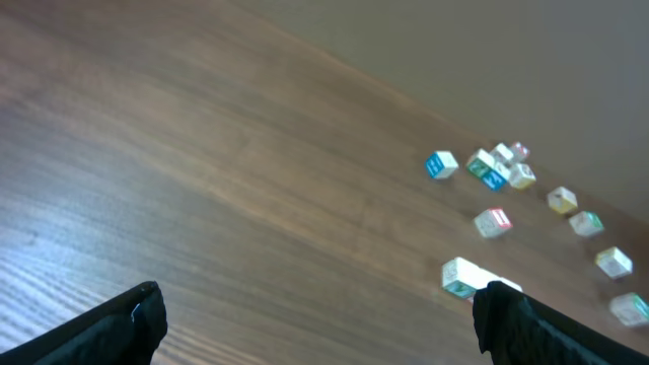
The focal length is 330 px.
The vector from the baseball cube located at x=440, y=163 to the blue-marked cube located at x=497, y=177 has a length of 12.1cm.
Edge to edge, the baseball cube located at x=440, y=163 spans 4.2cm.
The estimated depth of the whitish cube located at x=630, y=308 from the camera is 45.9cm.
